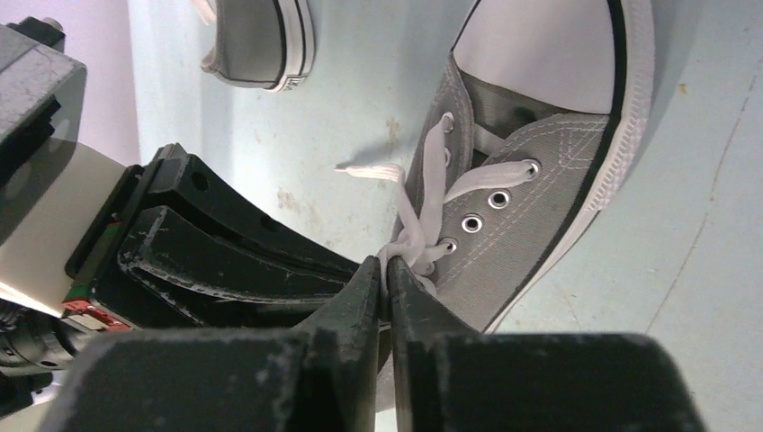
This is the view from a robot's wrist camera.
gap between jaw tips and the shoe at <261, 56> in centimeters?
About 18.9 cm straight-line.
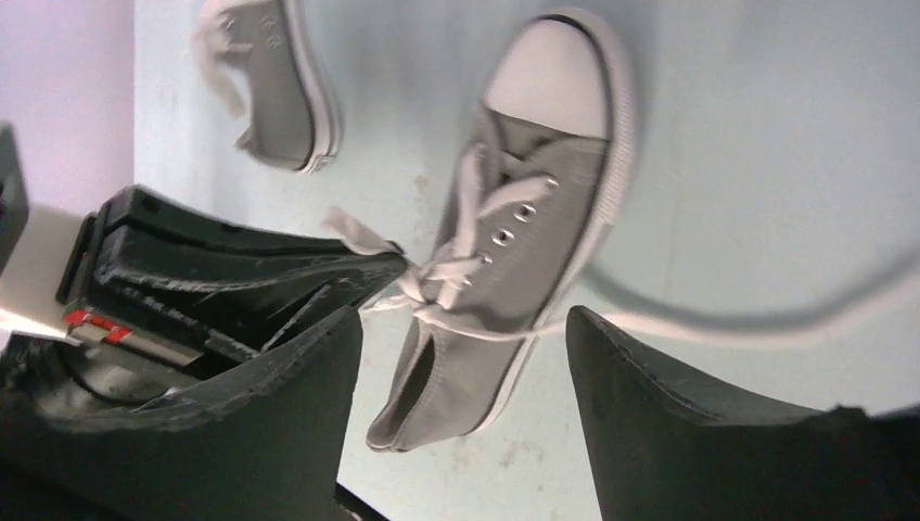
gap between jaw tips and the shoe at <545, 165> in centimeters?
About 10.5 cm straight-line.
